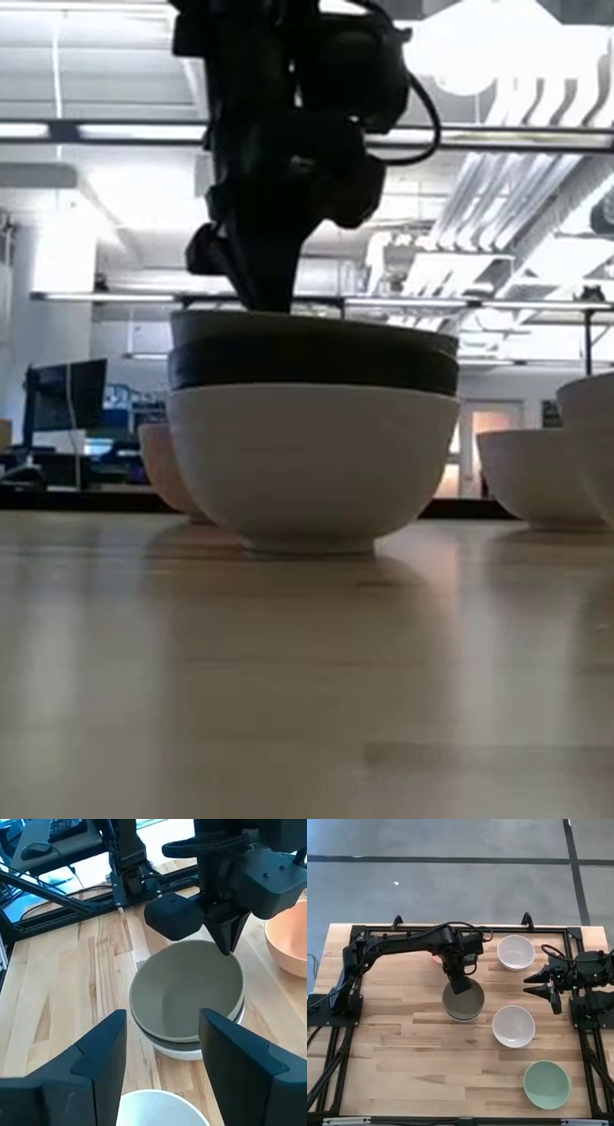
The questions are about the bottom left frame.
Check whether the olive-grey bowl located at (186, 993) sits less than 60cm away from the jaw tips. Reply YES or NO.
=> YES
